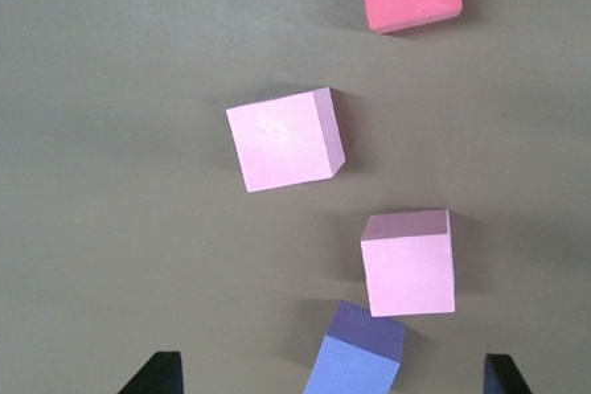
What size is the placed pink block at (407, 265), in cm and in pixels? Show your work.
Physical span: about 7.7 cm
Opposite edges: (404, 213), (411, 313)
Span in the image = sqrt((411 - 404)^2 + (313 - 213)^2) = 100 px
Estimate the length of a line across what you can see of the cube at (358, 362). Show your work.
Physical span: about 5.9 cm
Opposite edges: (321, 348), (394, 376)
Span in the image = sqrt((394 - 321)^2 + (376 - 348)^2) = 78 px
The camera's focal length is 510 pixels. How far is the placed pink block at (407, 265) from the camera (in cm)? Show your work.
Distance from the camera = focal length * physical span / span in the image = 510 * 7.7 / 100 = 39.3 cm
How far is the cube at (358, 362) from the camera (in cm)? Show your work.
Distance from the camera = focal length * physical span / span in the image = 510 * 5.9 / 78 = 38.6 cm
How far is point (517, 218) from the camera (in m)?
0.40
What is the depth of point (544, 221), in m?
0.40
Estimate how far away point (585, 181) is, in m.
0.39
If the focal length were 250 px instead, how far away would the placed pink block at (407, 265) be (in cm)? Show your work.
Distance from the camera = focal length * physical span / span in the image = 250 * 7.7 / 100 = 19.2 cm
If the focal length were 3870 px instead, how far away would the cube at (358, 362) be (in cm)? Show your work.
Distance from the camera = focal length * physical span / span in the image = 3870 * 5.9 / 78 = 292.7 cm
